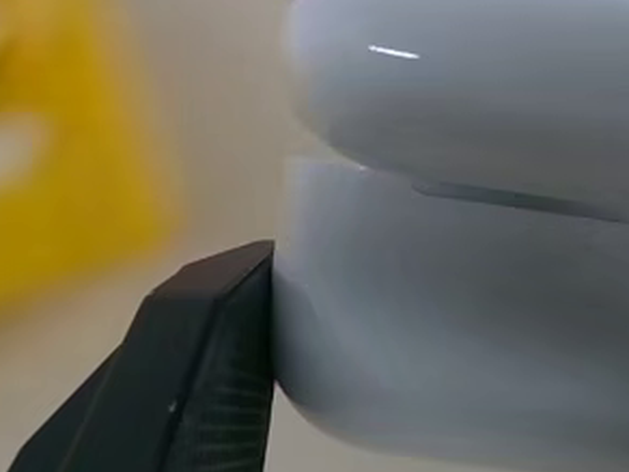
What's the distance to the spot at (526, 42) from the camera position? Roughly 71 millimetres.
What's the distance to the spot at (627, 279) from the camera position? Roughly 81 millimetres.
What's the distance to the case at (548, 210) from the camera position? Roughly 82 millimetres.
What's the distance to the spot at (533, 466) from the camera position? Roughly 85 millimetres.
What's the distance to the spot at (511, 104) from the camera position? Roughly 71 millimetres.
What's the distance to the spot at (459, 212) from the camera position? Roughly 84 millimetres.
